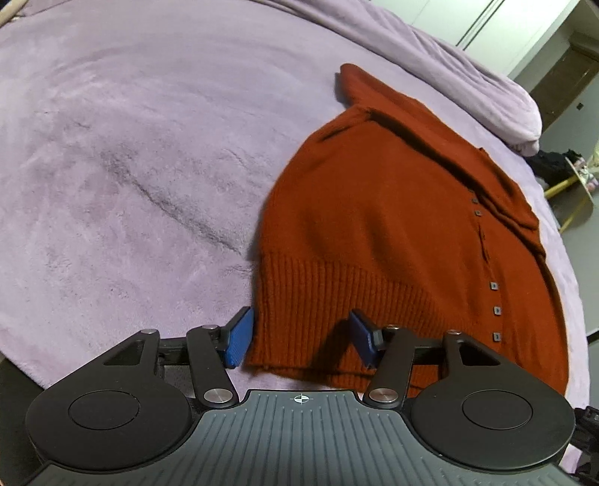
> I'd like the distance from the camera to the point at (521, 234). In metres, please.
0.357 m
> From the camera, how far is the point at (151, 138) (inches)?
7.4 in
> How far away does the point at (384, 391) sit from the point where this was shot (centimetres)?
6.3 cm
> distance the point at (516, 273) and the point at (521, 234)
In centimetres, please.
12.7 cm
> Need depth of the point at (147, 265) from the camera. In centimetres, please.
15.6 cm
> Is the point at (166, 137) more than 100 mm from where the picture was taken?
Yes
